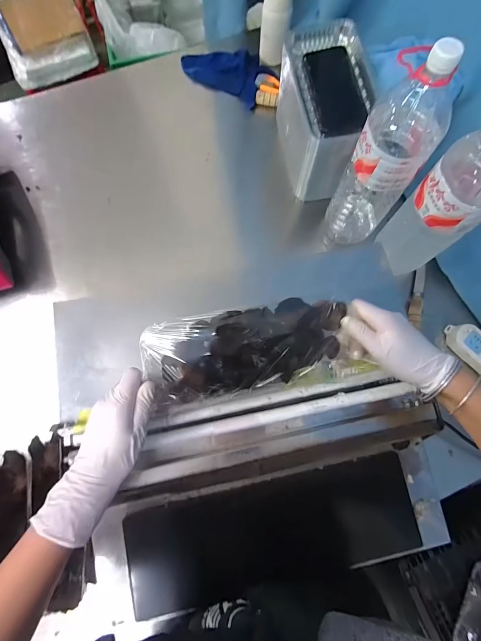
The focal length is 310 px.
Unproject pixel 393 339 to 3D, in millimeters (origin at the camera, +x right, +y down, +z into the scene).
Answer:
(162, 20, 325)

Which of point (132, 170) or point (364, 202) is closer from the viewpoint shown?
point (364, 202)

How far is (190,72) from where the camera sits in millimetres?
736

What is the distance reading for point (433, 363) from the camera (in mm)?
309

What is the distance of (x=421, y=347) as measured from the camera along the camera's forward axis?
32.1 centimetres

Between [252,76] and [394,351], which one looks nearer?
[394,351]

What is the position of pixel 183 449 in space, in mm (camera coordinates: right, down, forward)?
(-75, 170, 402)

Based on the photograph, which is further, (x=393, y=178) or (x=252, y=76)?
(x=252, y=76)

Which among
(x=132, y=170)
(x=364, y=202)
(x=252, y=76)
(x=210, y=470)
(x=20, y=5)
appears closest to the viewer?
(x=210, y=470)

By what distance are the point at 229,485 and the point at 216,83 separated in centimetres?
86.3

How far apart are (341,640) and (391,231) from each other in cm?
55.3

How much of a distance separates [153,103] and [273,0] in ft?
1.30

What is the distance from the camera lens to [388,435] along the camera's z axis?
0.41 meters

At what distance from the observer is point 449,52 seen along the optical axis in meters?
0.33

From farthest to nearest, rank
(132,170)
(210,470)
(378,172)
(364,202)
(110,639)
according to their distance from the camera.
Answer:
1. (132,170)
2. (364,202)
3. (378,172)
4. (210,470)
5. (110,639)

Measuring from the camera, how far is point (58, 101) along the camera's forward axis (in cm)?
76.5

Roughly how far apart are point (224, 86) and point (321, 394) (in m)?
0.75

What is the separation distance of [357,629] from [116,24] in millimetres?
1325

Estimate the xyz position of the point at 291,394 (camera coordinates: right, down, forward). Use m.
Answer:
(0.067, 0.097, 0.403)

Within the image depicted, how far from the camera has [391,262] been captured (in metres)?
0.58

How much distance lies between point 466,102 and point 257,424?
60.1 centimetres

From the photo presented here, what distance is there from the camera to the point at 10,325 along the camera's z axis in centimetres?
59.2

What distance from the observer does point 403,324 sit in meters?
0.34
